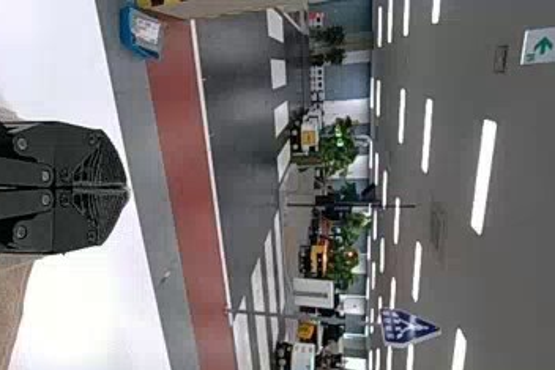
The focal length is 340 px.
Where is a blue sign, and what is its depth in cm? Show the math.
Location: (407, 329)
Endpoints: (383, 328), (439, 328)
Apparent size = 439 − 383 = 56 px
Actual size ≈ 47.0 cm
Distance from the camera = focal length × actual size ÷ apparent size = 340 × 47.0 ÷ 56 = 285.4 cm
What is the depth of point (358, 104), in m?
14.48
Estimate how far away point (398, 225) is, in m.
8.47
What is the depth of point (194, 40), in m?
2.90
